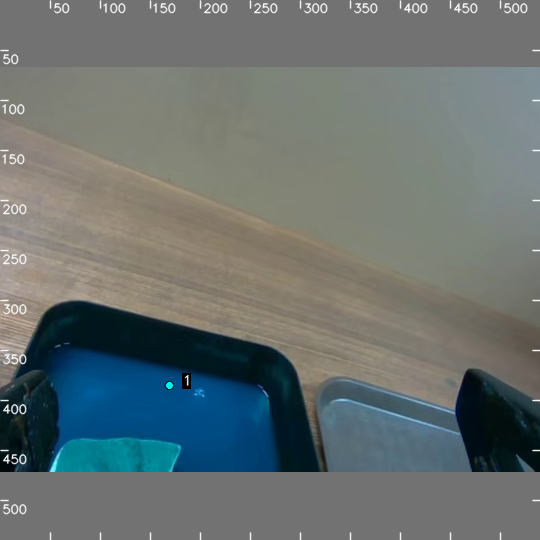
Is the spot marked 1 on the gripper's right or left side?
Left.
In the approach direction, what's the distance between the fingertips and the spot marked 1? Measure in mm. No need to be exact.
155 millimeters.
